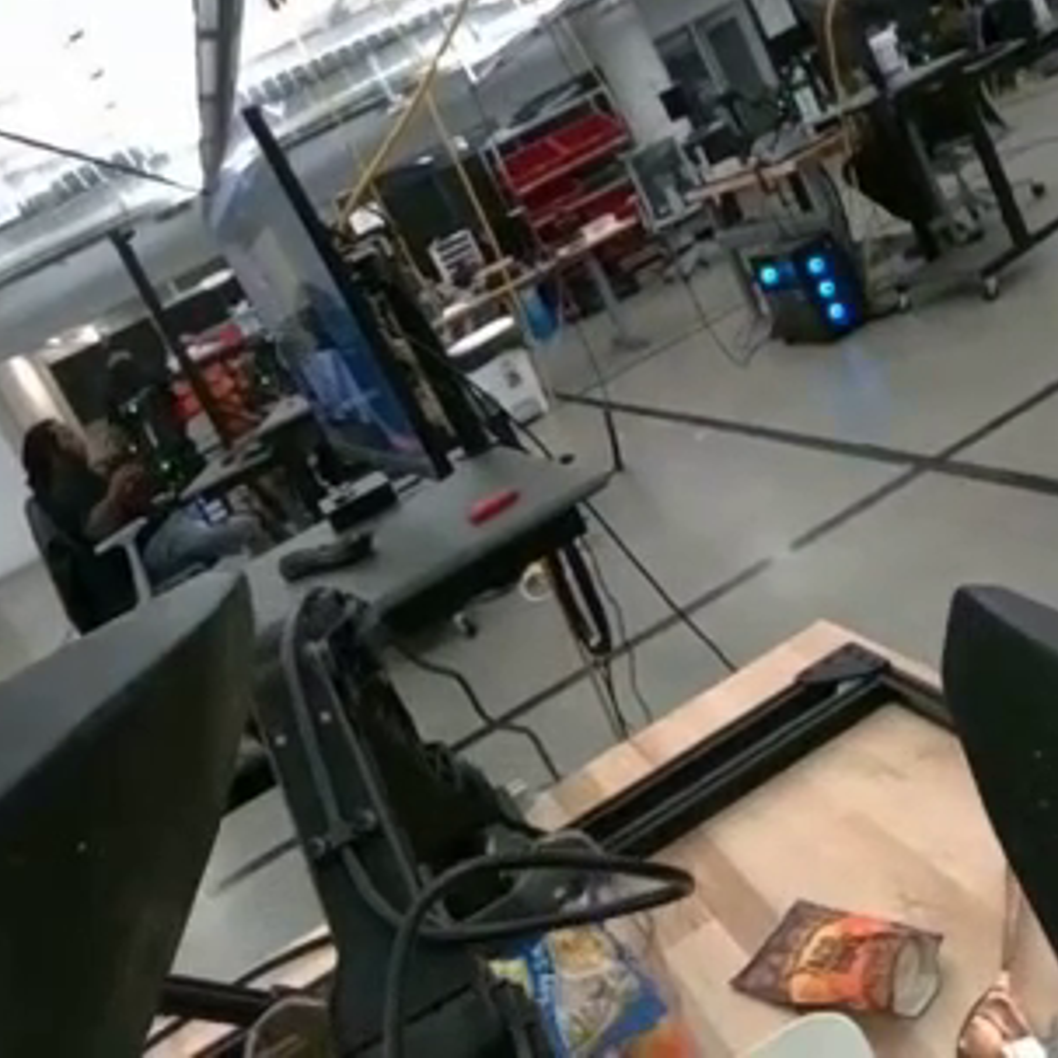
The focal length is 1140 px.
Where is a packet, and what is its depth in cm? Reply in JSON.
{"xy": [843, 958], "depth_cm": 69.2}
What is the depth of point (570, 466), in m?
1.48
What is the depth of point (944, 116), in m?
4.80
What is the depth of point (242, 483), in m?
3.62
